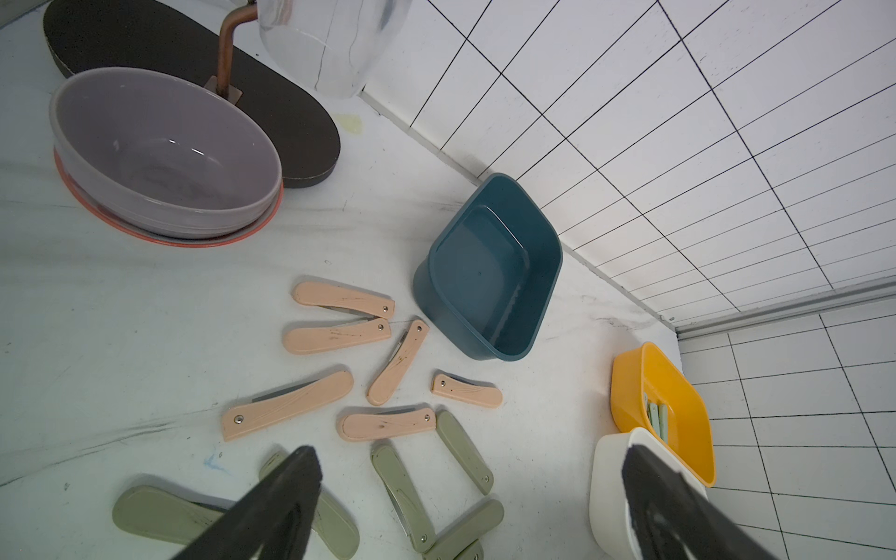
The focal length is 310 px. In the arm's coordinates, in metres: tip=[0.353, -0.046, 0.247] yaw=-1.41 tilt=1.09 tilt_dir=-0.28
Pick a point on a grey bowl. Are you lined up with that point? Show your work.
Grey bowl: pixel (172, 158)
Going straight down, the gripper lands at: (288, 453)
Gap right in the picture ~ -0.131 m
Gap up in the picture ~ 0.191 m
Picture right, in the arm's axes = (cos(yaw), sin(yaw)) = (cos(-1.41), sin(-1.41)) = (0.160, -0.987)
Picture up, in the arm's axes = (-sin(yaw), cos(yaw)) = (0.987, 0.160)
Move = gap right * picture right + gap up * picture up = -0.131 * (0.160, -0.987) + 0.191 * (0.987, 0.160) = (0.168, 0.160) m
Target = tip + move = (0.353, -0.046) + (0.168, 0.160) = (0.521, 0.114) m
Distance to move = sqrt(0.168**2 + 0.160**2) = 0.232 m
Lined up (within 0.02 m)? 0.232 >= 0.02, so no
